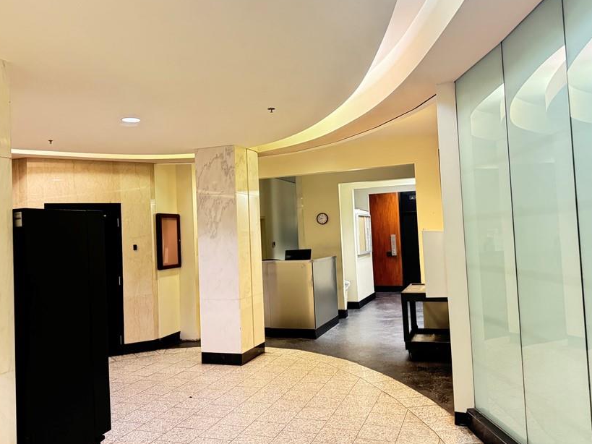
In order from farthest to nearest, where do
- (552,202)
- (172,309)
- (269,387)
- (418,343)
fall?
(172,309) > (418,343) > (269,387) > (552,202)

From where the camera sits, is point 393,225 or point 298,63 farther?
point 393,225

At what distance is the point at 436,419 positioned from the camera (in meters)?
4.30

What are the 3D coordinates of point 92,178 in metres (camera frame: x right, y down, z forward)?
(-2.89, -0.61, 7.17)

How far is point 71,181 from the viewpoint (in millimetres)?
7003

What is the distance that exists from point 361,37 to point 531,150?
1.19m

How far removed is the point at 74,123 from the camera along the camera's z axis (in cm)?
489

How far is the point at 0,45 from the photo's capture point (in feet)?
9.70

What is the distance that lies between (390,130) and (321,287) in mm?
2943

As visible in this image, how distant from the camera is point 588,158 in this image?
241 centimetres

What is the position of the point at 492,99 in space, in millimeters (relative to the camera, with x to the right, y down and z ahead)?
(1302, -815, 3498)

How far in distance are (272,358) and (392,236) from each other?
8363 mm

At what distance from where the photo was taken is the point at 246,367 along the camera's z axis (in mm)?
6256

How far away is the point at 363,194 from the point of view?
43.9ft

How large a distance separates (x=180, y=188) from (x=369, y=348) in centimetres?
377

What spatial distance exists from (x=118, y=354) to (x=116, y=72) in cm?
487

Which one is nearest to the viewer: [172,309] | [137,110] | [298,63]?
[298,63]

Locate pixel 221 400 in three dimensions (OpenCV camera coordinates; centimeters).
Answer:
(-72, 171, 497)

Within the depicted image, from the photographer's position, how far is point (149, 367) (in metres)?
6.43

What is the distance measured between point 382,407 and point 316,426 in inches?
28.7

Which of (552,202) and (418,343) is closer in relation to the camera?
(552,202)

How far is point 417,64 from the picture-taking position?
3.63 meters
